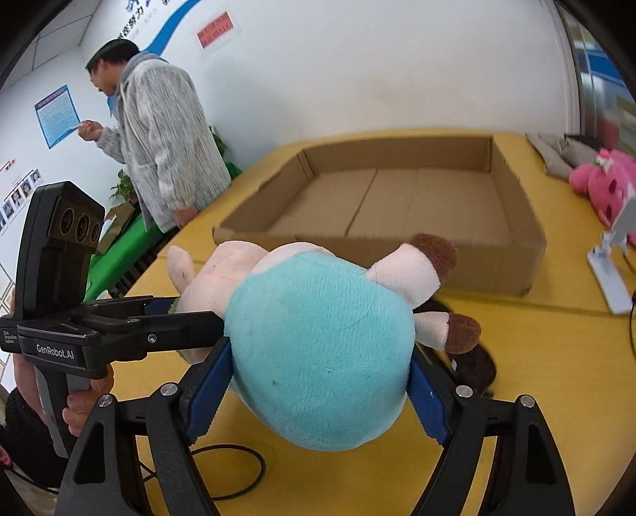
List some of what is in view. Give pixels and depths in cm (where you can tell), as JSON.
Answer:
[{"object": "black cable", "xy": [263, 468]}, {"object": "white phone stand", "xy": [608, 270]}, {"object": "cardboard box", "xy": [398, 199], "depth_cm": 38.2}, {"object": "pink plush", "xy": [608, 187]}, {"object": "person", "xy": [159, 131], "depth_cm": 50.9}]

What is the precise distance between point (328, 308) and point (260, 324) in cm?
2.8

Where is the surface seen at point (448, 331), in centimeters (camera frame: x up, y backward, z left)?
(-2.8, -10.2, -6.4)

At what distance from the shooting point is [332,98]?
771mm

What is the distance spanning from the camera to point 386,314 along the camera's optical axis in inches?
3.33

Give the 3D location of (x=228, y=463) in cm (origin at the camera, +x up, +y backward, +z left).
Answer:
(-17.7, -16.5, 8.1)

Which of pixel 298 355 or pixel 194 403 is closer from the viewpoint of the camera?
pixel 194 403

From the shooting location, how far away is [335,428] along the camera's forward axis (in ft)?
0.270

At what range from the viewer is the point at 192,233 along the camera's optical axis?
1.906 ft

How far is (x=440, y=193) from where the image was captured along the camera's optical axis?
36.0cm

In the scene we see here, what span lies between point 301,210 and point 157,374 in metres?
0.368

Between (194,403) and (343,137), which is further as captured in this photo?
(343,137)

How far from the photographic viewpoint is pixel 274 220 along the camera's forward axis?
43.9 cm

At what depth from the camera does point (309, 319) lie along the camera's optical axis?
0.086 m

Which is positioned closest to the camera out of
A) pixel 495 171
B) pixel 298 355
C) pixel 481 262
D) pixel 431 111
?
pixel 298 355

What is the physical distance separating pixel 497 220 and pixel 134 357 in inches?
16.51

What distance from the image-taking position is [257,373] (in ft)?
0.299

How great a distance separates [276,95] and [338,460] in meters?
1.155
